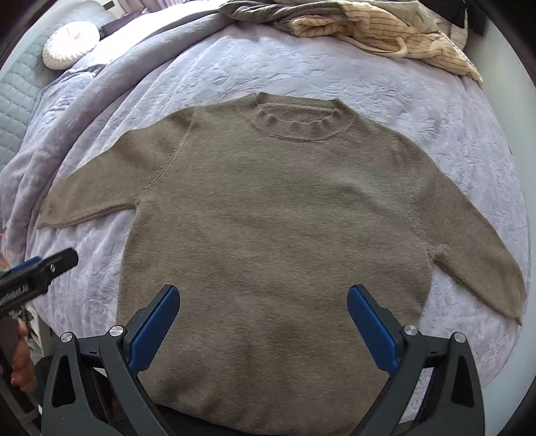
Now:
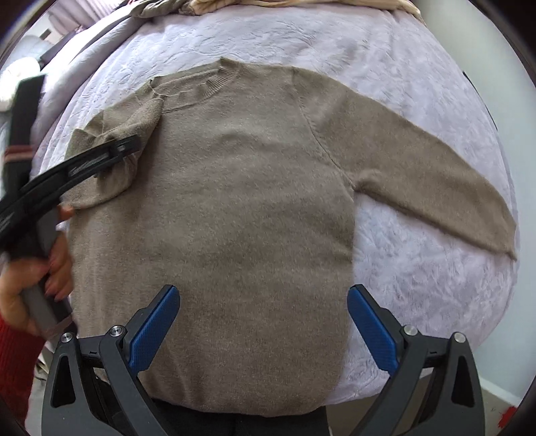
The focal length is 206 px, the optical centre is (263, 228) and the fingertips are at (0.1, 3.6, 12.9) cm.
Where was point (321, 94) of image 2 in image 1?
[418, 168]
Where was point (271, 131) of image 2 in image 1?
[381, 194]
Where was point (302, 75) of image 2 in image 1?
[405, 143]
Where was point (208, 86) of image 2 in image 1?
[324, 126]
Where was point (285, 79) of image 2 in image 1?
[392, 144]
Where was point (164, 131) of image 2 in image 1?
[277, 160]
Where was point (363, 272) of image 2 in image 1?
[426, 325]
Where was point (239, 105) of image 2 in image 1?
[353, 158]
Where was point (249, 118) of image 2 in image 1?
[362, 174]
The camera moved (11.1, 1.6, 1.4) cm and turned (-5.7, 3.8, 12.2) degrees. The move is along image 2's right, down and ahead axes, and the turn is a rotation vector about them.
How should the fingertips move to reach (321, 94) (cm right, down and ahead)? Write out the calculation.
Match in image 1: (418, 168)
Lens distortion: too large to triangulate
Estimated depth ≈ 21.8 cm
Right of the camera ≈ 7.6 cm
Down from the camera ≈ -17.4 cm
Offset = (right, down, depth) - fingertips = (7.6, -17.4, 21.8) - (0.1, 3.6, 12.9) = (7.5, -21.0, 8.9) cm
Between the fingers? no
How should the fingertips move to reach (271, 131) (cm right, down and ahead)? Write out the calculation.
Match in image 1: (381, 194)
Lens distortion: too large to triangulate
Estimated depth ≈ 21.6 cm
Right of the camera ≈ 0.9 cm
Down from the camera ≈ -11.1 cm
Offset = (right, down, depth) - fingertips = (0.9, -11.1, 21.6) - (0.1, 3.6, 12.9) = (0.8, -14.7, 8.7) cm
Between the fingers? no
